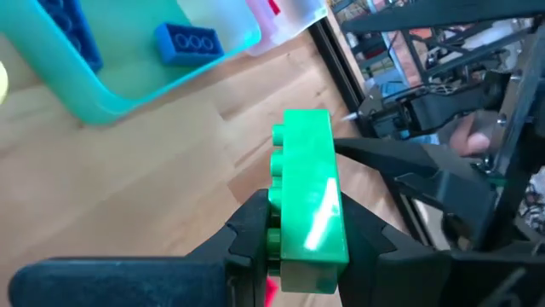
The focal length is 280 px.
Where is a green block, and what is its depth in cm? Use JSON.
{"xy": [308, 200], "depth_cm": 8.9}
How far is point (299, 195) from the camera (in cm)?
9.0
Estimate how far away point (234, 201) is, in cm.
28.3
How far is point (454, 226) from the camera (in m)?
0.16
